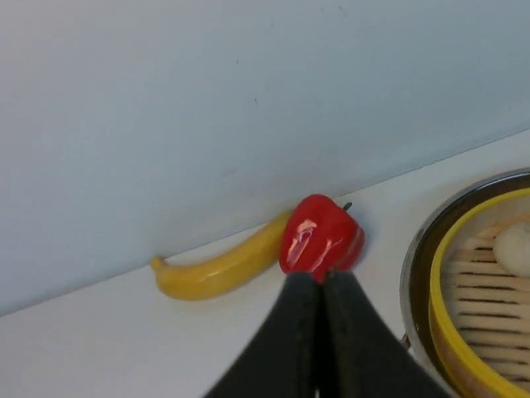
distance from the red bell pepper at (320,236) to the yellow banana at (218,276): 12 cm
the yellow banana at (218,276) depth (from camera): 60 cm
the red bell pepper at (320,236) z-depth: 57 cm
